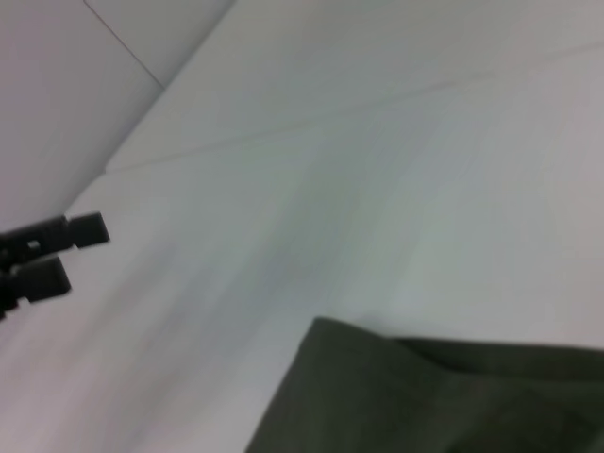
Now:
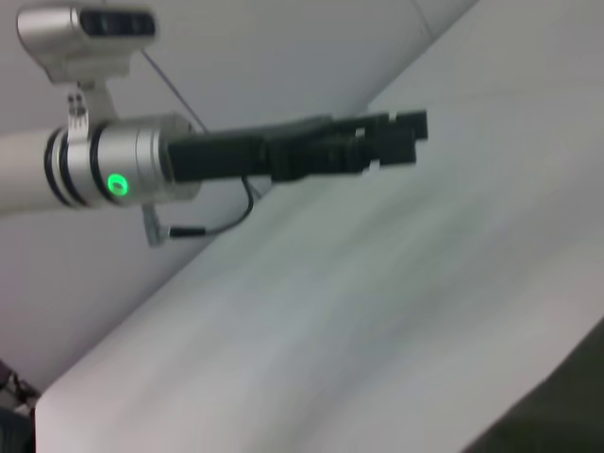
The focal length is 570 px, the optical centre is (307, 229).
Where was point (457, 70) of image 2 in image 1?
[183, 124]
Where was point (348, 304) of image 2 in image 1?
[84, 409]
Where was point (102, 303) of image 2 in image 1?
out of view
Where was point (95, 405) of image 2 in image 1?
out of view
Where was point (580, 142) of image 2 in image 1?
[278, 197]
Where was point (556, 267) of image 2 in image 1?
[261, 332]
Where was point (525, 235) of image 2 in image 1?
[237, 300]
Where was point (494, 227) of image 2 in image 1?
[214, 296]
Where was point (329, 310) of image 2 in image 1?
[65, 420]
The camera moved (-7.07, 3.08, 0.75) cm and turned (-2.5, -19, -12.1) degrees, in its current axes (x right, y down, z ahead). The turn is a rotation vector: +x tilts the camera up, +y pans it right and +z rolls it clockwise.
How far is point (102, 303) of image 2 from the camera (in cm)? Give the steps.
Same point in image 1: out of view, so can't triangulate
Depth by eye ≈ 77.6 cm
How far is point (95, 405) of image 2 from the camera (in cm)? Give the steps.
Same point in image 1: out of view, so can't triangulate
Depth by eye ≈ 58.8 cm
